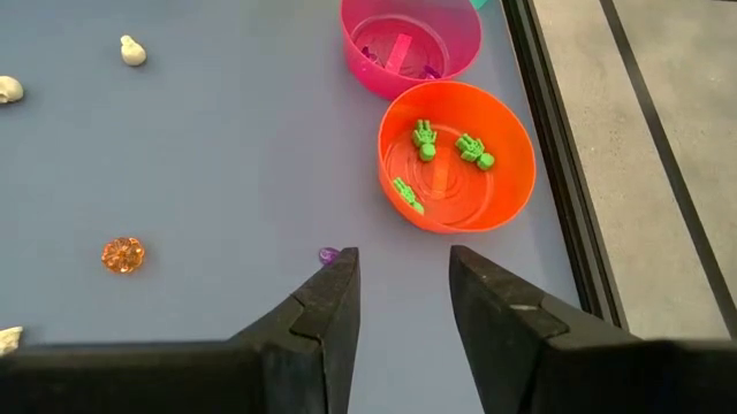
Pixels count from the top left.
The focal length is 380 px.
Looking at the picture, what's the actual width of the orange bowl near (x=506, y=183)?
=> about 4.5 inches
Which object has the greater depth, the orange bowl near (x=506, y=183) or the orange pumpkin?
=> the orange bowl
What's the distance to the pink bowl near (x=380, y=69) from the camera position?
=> about 11.2 inches
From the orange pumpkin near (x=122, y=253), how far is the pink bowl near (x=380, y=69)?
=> about 8.6 inches
